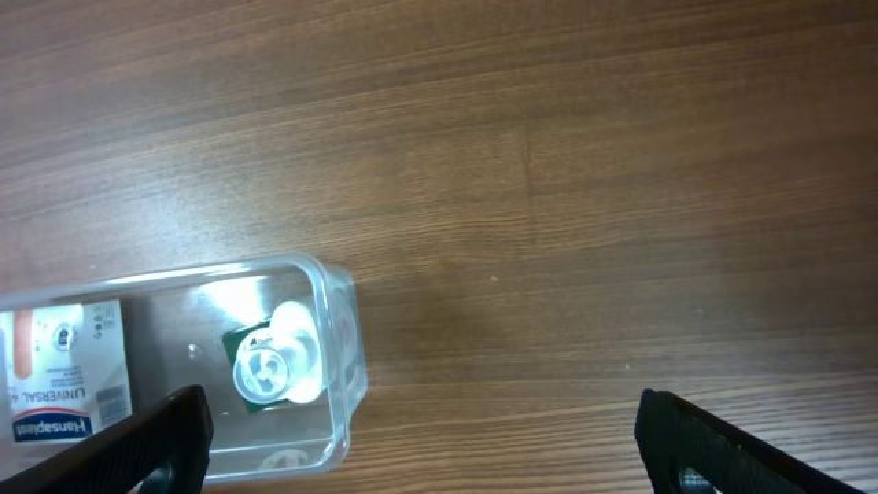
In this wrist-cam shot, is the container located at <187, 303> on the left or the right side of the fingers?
Confirmed: left.
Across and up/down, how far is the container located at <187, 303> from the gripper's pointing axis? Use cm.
Shift 21.2 cm left and 13.0 cm down.
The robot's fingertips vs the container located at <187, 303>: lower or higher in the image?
The robot's fingertips are lower in the image.
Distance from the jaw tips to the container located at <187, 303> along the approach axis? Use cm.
24.8 cm ahead.
